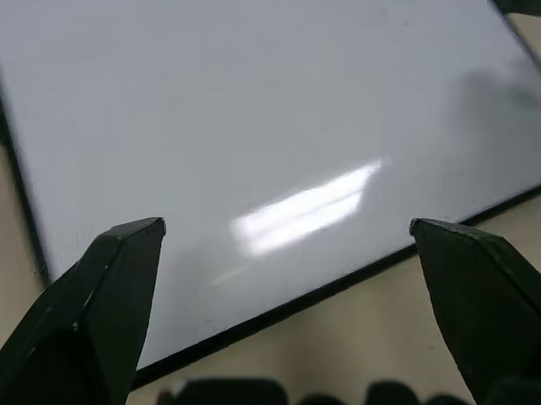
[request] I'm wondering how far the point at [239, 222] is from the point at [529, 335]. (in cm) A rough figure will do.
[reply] Straight line: 10 centimetres.
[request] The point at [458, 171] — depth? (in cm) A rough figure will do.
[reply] That's 18 centimetres.
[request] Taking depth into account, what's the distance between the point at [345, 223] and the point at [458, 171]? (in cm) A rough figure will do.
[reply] I'd say 7 centimetres.
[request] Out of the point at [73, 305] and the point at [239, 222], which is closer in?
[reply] Pretty sure it's the point at [73, 305].
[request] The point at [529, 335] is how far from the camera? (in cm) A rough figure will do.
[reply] Roughly 6 centimetres from the viewpoint.
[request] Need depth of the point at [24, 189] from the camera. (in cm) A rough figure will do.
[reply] That's 13 centimetres.
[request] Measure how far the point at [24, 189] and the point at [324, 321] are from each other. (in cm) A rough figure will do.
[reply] 12 centimetres or so.
